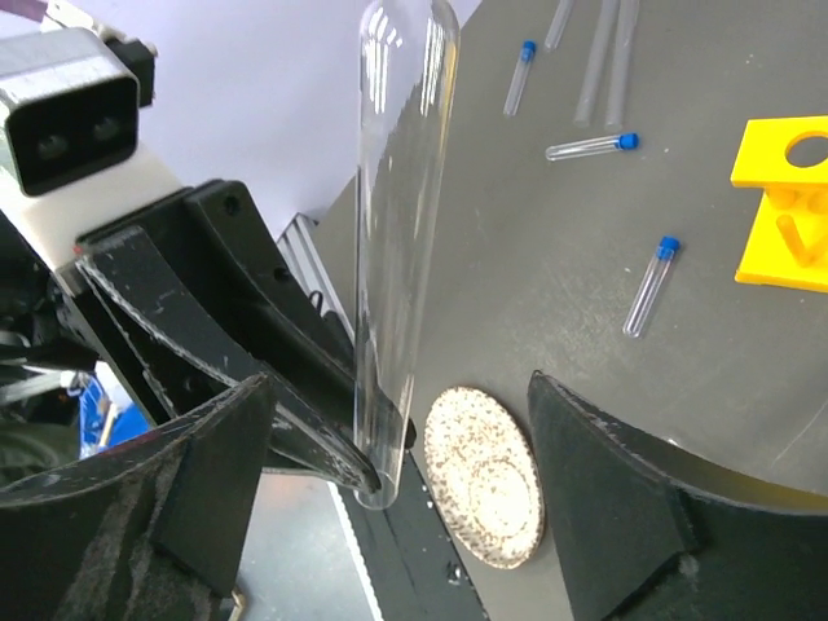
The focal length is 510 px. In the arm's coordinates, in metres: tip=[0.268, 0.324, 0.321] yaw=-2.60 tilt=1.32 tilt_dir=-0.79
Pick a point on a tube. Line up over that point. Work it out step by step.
Tube: pixel (415, 97)
Where the gripper would land: (401, 383)
Offset right in the picture ≈ 0.050 m
Offset up in the picture ≈ 0.037 m
Picture right, in the arm's axes = (cos(yaw), sin(yaw)) = (cos(-2.60), sin(-2.60)) = (-0.857, -0.516)
Picture up, in the arm's axes = (-sin(yaw), cos(yaw)) = (0.516, -0.857)
Move = offset right * picture right + offset up * picture up = 0.050 * (-0.857, -0.516) + 0.037 * (0.516, -0.857) = (-0.024, -0.058) m
Goal = tip + move = (0.268, 0.324) + (-0.024, -0.058) = (0.244, 0.266) m
Length of the move = sqrt((-0.024)^2 + (-0.058)^2) = 0.063 m
Already lined up (within 0.02 m)? 0.063 >= 0.02, so no
